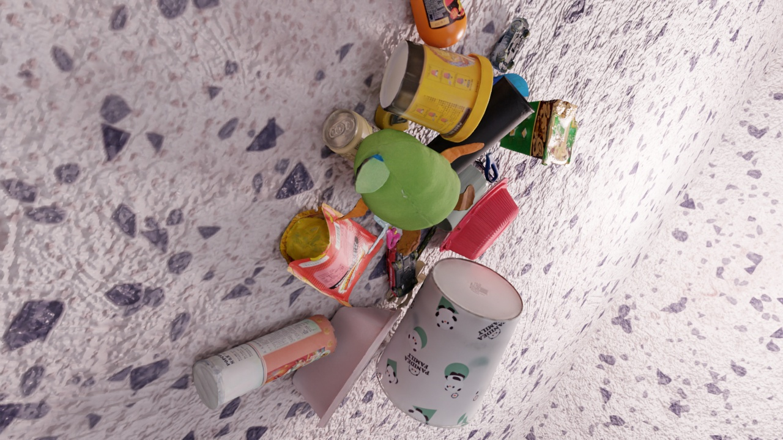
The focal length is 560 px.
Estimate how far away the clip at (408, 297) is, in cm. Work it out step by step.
Endpoints: (425, 263), (388, 302)
Real size ~ 10.4 cm
Apparent size = sqrt((425 - 388)**2 + (302 - 263)**2) = 54 px
Depth = focal length * real size / apparent size = 560 * 10.4 / 54 = 107.9 cm
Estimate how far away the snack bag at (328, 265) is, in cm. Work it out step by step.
Endpoints: (284, 241), (358, 280)
Real size ~ 12.7 cm
Apparent size = sqrt((358 - 284)**2 + (280 - 241)**2) = 84 px
Depth = focal length * real size / apparent size = 560 * 12.7 / 84 = 84.7 cm
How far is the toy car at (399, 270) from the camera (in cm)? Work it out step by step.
Endpoints: (394, 248), (396, 297)
Real size ~ 8.9 cm
Apparent size = sqrt((396 - 394)**2 + (297 - 248)**2) = 49 px
Depth = focal length * real size / apparent size = 560 * 8.9 / 49 = 101.7 cm
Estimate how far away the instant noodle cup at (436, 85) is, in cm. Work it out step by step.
Endpoints: (383, 74), (488, 104)
Real size ~ 14.4 cm
Apparent size = sqrt((488 - 383)**2 + (104 - 74)**2) = 109 px
Depth = focal length * real size / apparent size = 560 * 14.4 / 109 = 74.0 cm
